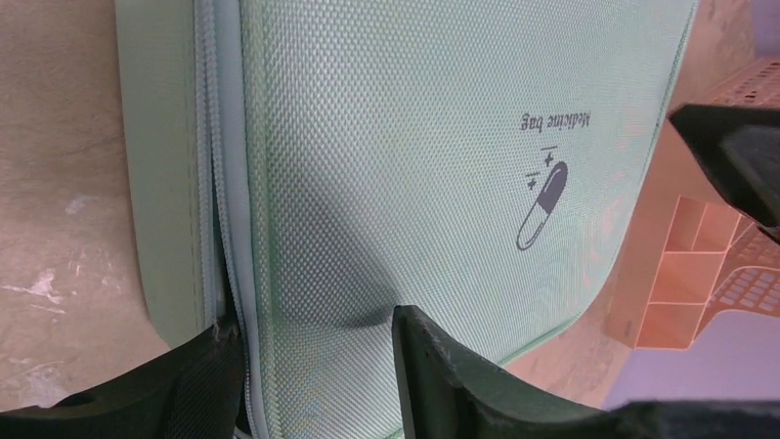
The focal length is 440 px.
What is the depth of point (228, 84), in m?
0.10
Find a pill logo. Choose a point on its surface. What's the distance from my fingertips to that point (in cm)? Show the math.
Where the fingertips would meet: pixel (329, 315), depth ≈ 14.8 cm
Pill logo: pixel (543, 206), depth ≈ 18.8 cm
Forward = object depth − fingertip depth = 18.8 − 14.8 = 4.0 cm
Right of the fingertips ≈ 9.0 cm
Down from the fingertips ≈ -4.0 cm
Straight-line distance = √(forward² + right² + down²) = √(4.0² + 9.0² + (-4.0)²) = 10.6 cm
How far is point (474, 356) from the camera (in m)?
0.10
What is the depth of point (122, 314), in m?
0.20
